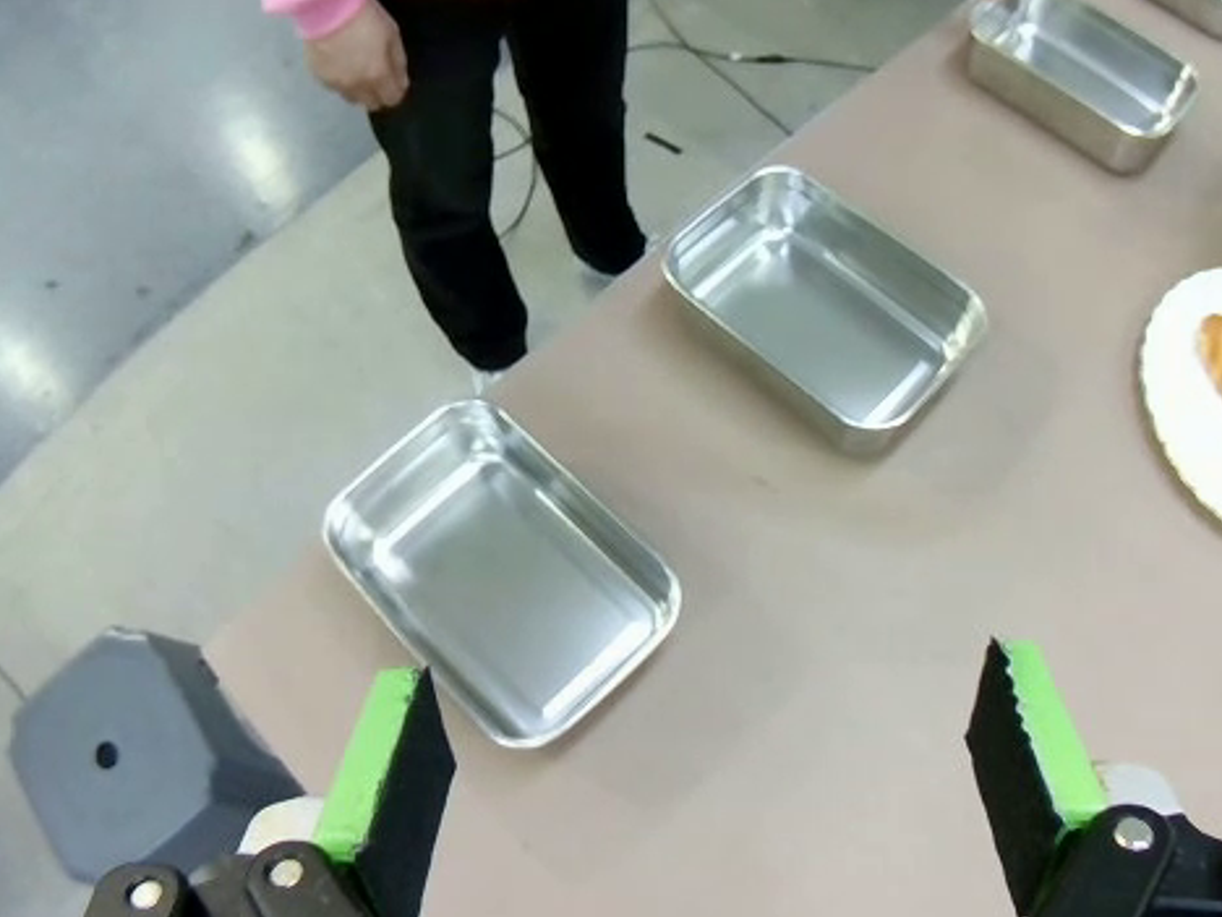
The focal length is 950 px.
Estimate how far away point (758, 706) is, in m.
0.506
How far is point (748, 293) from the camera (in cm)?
61.7
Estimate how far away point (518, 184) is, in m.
1.862
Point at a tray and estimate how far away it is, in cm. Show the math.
Position in the image: (507, 578)
Opposite edges: (411, 652), (585, 490)
Span in pixels = √((585 - 411)² + (652 - 490)²) = 238 px
True span ≈ 13.0 cm
Distance from the camera = focal length × true span / span in pixels = 950 × 13.0 / 238 = 51.9 cm
